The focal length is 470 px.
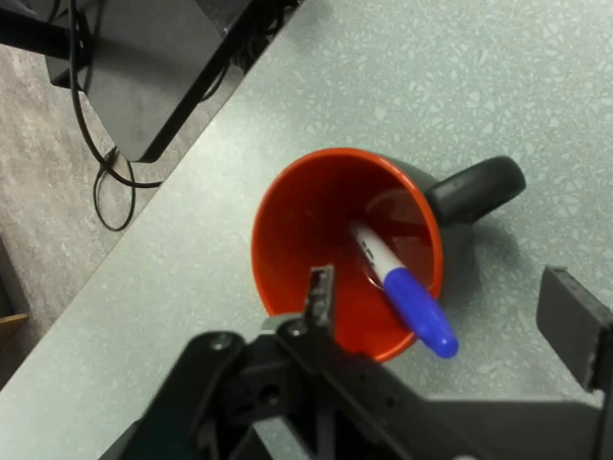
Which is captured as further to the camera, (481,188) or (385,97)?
(385,97)

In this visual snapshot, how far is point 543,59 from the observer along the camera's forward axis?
0.706 feet

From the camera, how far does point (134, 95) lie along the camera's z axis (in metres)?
0.367

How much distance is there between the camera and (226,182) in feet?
1.091

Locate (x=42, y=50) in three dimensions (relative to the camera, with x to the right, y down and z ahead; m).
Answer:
(-0.210, -0.144, 0.396)

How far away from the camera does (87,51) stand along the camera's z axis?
392 millimetres

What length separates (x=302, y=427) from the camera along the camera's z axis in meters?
0.117

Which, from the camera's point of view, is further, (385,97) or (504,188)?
(385,97)

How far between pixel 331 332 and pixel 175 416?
0.047 m

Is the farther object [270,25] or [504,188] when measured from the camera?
[270,25]

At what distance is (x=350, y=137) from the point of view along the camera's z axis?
10.88 inches

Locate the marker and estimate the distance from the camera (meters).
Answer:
(402, 292), 0.162 meters

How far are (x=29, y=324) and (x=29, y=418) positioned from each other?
1.689 metres

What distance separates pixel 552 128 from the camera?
215 mm

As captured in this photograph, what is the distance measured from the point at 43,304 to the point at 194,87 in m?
1.858

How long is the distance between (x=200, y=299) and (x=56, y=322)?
191 millimetres

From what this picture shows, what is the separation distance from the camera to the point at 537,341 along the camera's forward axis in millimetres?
225

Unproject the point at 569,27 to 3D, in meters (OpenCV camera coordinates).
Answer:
(0.122, -0.094, 0.209)
